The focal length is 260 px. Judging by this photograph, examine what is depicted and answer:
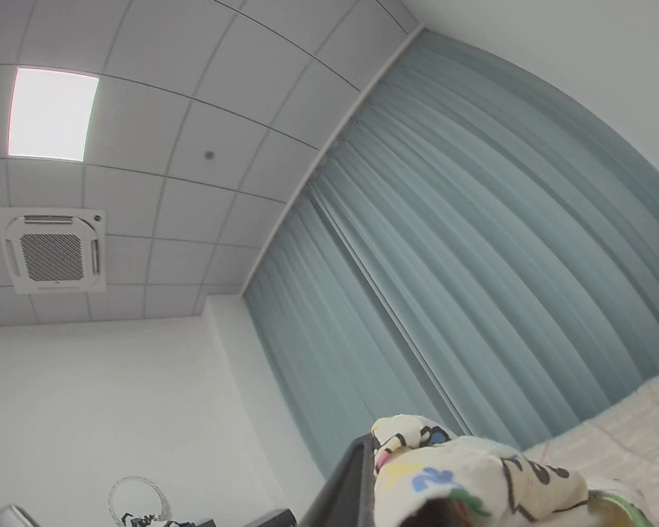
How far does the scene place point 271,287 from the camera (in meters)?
2.811

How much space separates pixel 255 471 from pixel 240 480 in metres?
0.176

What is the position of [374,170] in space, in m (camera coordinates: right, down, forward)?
(0.320, -0.696, 1.911)

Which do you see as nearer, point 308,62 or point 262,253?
point 308,62

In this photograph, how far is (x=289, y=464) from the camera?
6.719ft

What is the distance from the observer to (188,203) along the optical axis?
83.14 inches

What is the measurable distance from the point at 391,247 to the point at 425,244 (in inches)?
9.87

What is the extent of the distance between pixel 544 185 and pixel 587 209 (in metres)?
0.254

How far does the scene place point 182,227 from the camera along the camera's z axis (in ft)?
7.367

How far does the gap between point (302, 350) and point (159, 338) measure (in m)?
1.729

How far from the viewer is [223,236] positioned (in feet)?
8.349

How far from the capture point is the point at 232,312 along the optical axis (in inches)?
119.48

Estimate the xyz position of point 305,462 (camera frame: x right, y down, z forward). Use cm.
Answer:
(-28.8, 188.7, 212.6)

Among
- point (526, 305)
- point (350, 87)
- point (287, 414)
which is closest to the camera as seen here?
point (526, 305)

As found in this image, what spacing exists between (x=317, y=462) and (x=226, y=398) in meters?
1.168

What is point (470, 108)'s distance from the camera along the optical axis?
1.392 meters

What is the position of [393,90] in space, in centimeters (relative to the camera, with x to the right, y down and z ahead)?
(44.8, -135.4, 183.8)

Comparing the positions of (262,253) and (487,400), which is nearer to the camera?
(487,400)

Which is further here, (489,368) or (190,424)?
(190,424)

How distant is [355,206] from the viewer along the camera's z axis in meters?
2.019

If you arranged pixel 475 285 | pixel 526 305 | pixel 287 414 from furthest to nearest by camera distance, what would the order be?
1. pixel 287 414
2. pixel 475 285
3. pixel 526 305

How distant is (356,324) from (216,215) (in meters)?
1.565

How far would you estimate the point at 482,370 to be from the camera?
121.7 centimetres
